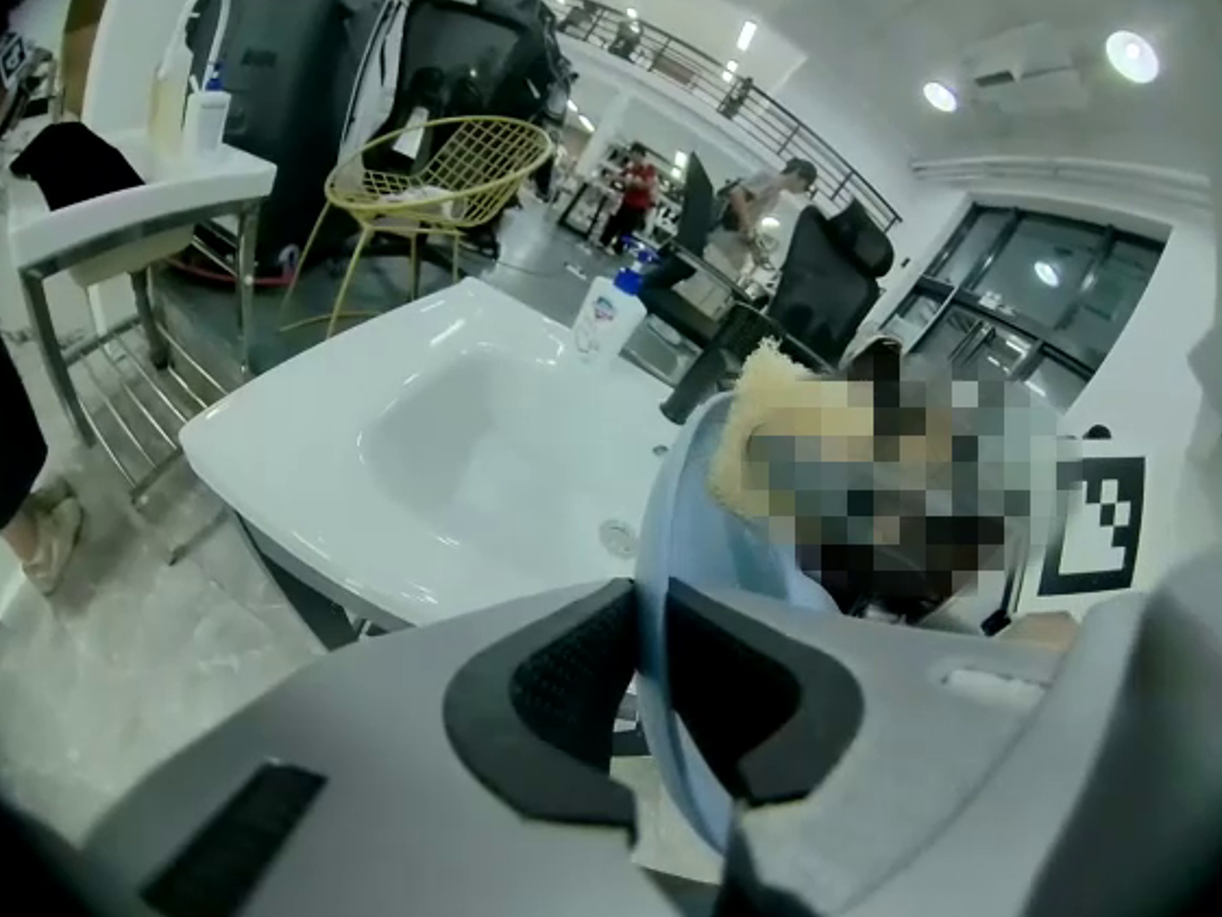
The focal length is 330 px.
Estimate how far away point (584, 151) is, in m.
4.206
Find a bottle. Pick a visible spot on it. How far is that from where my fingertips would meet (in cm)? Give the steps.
Where the fingertips would meet: at (665, 566), depth ~ 11.0 cm
Bottle: at (611, 314), depth ~ 36.4 cm
Forward = object depth - fingertip depth = 36.4 - 11.0 = 25.4 cm
Right of the fingertips ~ -4.4 cm
Down from the fingertips ~ -16.7 cm
Straight-line distance = sqrt(forward**2 + right**2 + down**2) = sqrt(25.4**2 + (-4.4)**2 + (-16.7)**2) = 30.7 cm
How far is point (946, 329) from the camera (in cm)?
342.7
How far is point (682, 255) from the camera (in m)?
1.079
